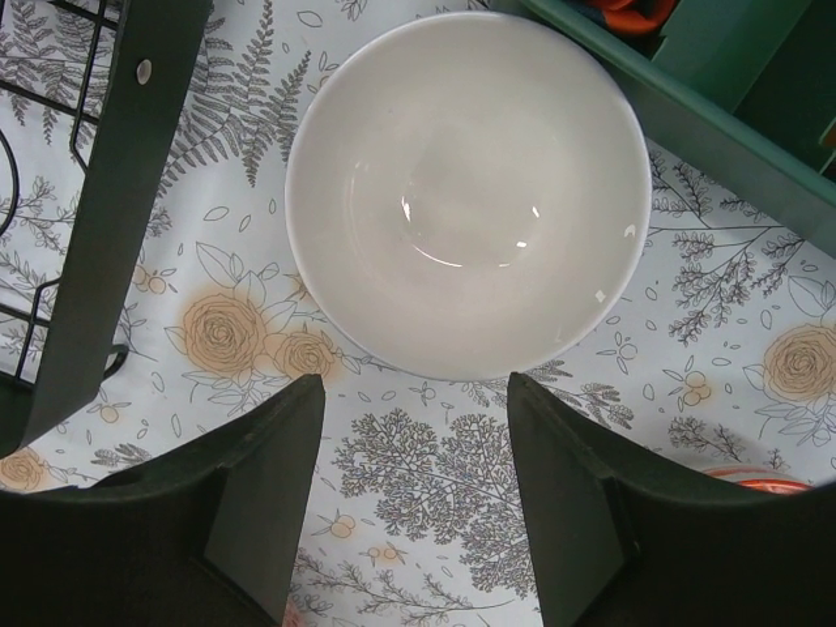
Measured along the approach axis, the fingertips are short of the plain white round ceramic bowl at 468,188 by 106 mm.
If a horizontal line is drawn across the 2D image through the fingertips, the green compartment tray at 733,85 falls above it.
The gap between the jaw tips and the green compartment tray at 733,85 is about 183 mm.
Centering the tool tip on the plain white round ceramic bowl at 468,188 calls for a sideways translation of 23 mm to the right.
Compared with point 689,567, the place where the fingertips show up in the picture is higher.
